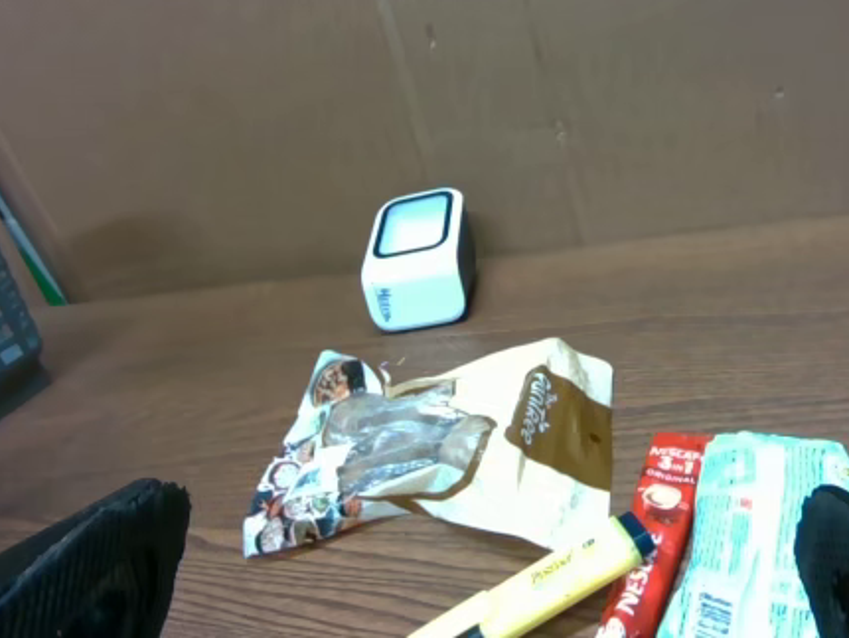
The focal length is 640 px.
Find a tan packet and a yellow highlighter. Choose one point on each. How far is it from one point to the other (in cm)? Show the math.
Tan packet: at (474, 449), depth: about 34.8 cm
Yellow highlighter: at (528, 597), depth: about 27.3 cm
Gap in the image plane: about 5.0 cm
Depth gap = 34.8 - 27.3 = 7.5 cm
Straight-line distance = sqrt(gap in the image plane^2 + depth gap^2) = sqrt(5.0^2 + 7.5^2) = 9.0 cm
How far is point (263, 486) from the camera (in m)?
0.390
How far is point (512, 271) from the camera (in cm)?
64.0
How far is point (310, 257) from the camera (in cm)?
79.1
